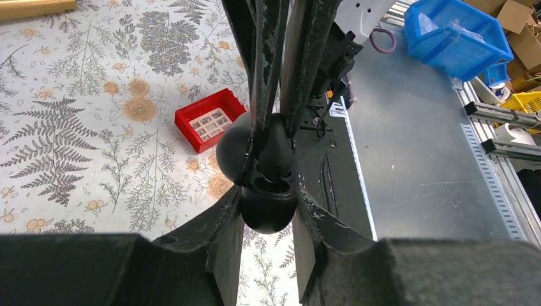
What's the camera depth reading for the open charging case at column 268, row 211?
(a) 16.0 inches
(b) 4.2 inches
(c) 8.2 inches

(b)

Is pixel column 8, row 180 set back farther from the camera than the earbud at column 275, row 143?
(a) Yes
(b) No

(a)

Estimate how far from the lens pixel column 414, row 157 is.
(a) 22.2 inches
(b) 15.1 inches

(a)

How far from the camera would you say pixel column 180, row 102 is?
(a) 36.9 inches
(b) 17.4 inches
(c) 78.1 inches

(b)

Can you tell if pixel column 466, row 64 is closer to the camera than pixel column 88, row 87?
(a) No
(b) Yes

(a)

